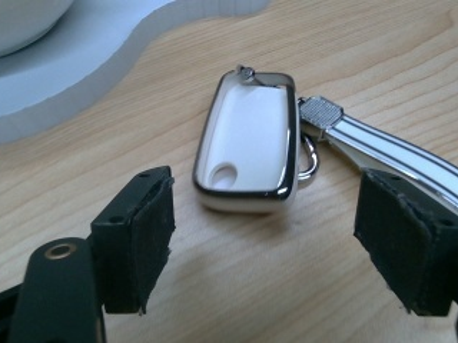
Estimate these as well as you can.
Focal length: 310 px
Operator: i need the depth for the white chrome-rimmed fob at (245, 175)
Answer in mm.
Robot: 120mm
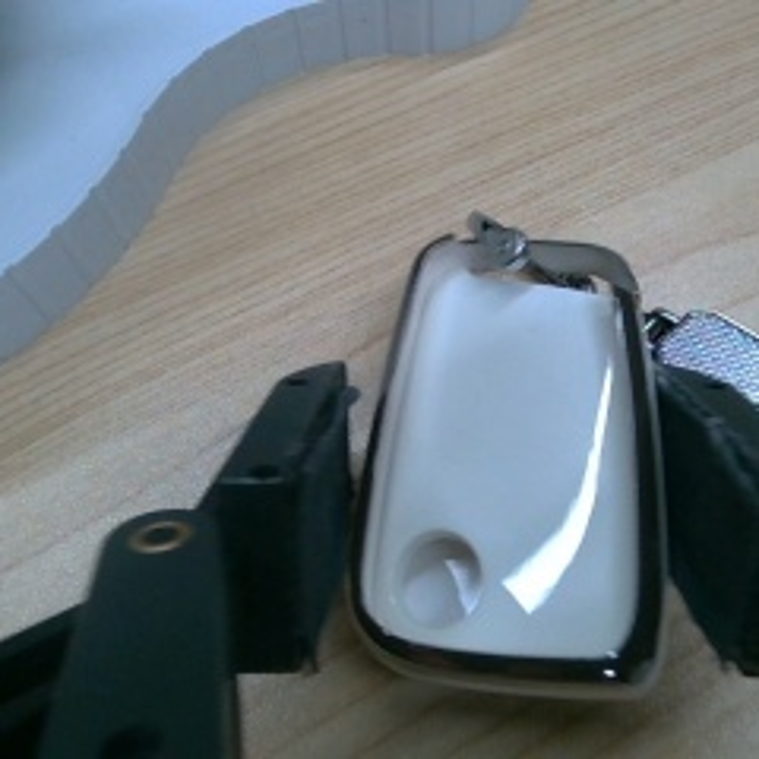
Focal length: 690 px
Operator: i need the depth for the key fob at (507, 567)
Answer in mm.
Robot: 76mm
